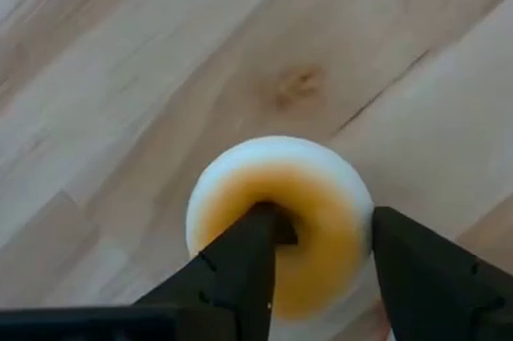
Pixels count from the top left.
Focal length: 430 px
**Question:** Give me the side offset to the yellow-orange mini donut at 282,170, measured from the fingertips. Tell me briefly.
**Answer:** Should be 12 mm left.

